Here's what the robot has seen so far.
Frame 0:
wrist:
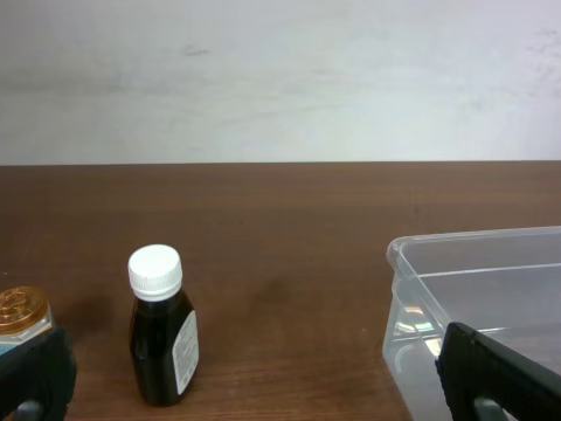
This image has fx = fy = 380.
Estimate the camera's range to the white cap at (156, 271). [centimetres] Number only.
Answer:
20.7
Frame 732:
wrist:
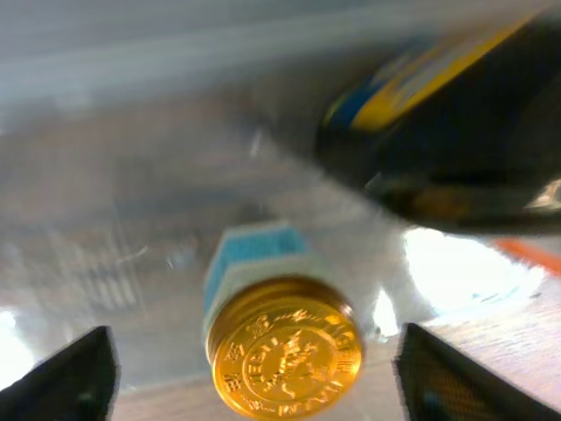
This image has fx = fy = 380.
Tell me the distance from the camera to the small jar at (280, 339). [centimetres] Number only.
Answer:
9.1
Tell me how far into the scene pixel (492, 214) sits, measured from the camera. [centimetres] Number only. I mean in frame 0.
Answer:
51.3
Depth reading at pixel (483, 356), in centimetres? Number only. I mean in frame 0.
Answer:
8.0
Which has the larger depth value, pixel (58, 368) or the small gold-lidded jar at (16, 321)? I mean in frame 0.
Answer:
small gold-lidded jar at (16, 321)
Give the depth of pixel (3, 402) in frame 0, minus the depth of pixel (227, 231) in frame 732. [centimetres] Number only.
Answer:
-7.3
